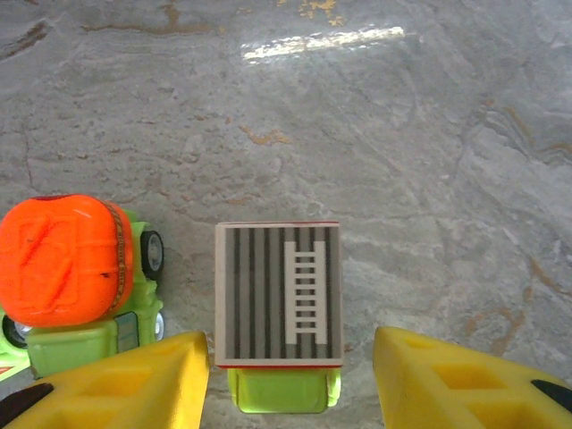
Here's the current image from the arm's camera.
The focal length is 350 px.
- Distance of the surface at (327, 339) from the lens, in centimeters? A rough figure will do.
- Roughly 7cm.
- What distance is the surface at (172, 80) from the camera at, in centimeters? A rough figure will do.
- Roughly 11cm.
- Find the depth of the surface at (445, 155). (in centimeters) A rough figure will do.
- Roughly 11cm.
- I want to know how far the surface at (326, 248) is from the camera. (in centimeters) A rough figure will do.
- Roughly 7cm.
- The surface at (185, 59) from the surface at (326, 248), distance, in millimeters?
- Roughly 83mm.
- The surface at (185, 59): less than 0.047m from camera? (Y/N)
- N.
